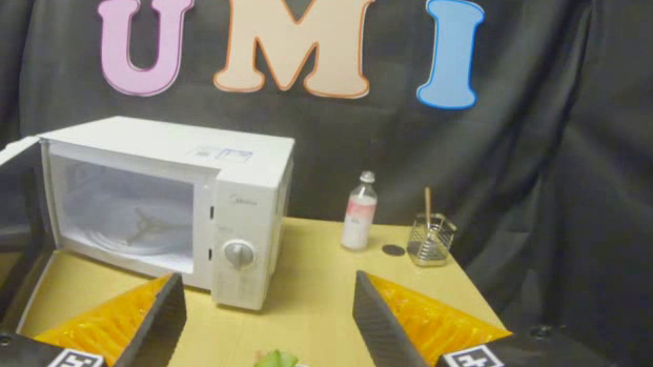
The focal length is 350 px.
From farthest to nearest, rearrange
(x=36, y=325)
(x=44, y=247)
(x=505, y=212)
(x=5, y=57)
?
(x=505, y=212)
(x=5, y=57)
(x=44, y=247)
(x=36, y=325)

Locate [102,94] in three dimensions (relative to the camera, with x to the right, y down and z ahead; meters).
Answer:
(-0.587, -0.255, 0.716)

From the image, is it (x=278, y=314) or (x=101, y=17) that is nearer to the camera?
(x=278, y=314)

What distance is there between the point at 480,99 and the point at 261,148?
1.909ft

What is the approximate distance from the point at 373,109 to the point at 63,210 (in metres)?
0.717

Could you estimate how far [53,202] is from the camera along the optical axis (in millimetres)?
447

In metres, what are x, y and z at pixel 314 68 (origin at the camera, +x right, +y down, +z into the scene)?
(-0.022, -0.301, 0.742)

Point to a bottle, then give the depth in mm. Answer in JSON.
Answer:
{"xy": [360, 210], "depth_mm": 732}

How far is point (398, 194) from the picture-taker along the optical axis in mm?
883

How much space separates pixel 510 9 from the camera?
0.688m

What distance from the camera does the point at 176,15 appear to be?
668 millimetres

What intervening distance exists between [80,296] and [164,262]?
0.546ft

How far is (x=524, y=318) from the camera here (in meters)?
0.894

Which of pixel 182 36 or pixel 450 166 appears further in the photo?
pixel 450 166

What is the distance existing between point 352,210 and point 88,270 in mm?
554

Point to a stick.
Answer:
[428,205]

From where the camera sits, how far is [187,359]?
0.378 metres

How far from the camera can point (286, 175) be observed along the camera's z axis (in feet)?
1.770

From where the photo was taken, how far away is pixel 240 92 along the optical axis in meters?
0.756
